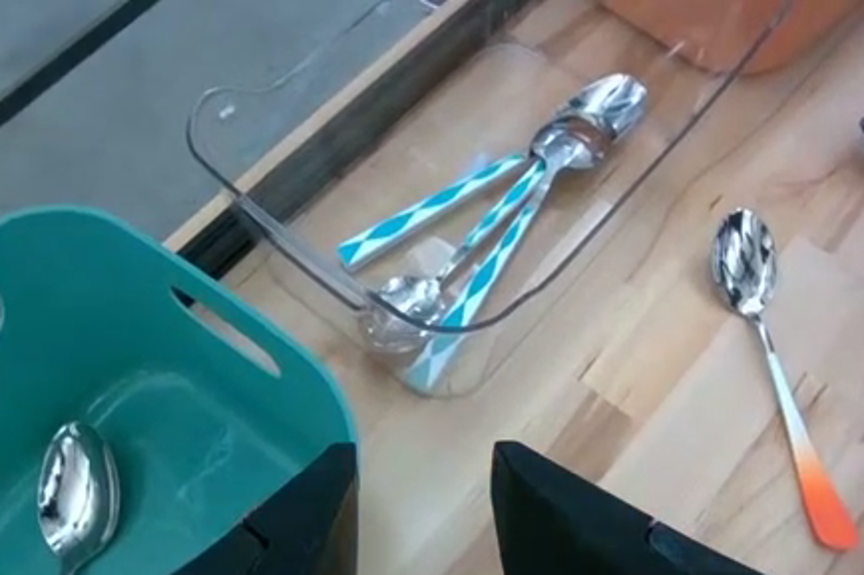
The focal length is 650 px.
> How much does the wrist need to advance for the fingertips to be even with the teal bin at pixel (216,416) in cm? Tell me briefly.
20.4 cm from the fingertips.
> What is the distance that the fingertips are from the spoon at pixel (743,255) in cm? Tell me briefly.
Approximately 29.5 cm.
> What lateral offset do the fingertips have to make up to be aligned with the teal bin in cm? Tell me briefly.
About 8.8 cm to the left.
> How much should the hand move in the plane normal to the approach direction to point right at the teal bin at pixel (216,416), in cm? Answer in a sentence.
It's 8.8 cm to the left and 8.4 cm down.
